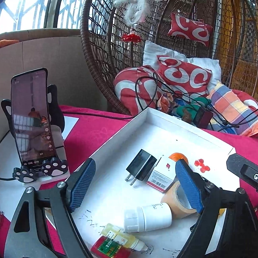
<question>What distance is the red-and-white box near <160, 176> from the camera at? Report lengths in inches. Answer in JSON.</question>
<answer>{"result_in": 6.0}</answer>
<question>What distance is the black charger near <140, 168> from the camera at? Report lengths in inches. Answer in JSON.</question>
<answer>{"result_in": 7.0}</answer>
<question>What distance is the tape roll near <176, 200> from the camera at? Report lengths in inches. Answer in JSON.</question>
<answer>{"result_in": 4.7}</answer>
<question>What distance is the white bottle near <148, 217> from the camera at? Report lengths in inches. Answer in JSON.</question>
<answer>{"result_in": 4.5}</answer>
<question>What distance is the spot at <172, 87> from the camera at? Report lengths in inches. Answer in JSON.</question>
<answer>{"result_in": 24.3}</answer>
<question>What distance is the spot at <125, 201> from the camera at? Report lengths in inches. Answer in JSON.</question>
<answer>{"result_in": 6.3}</answer>
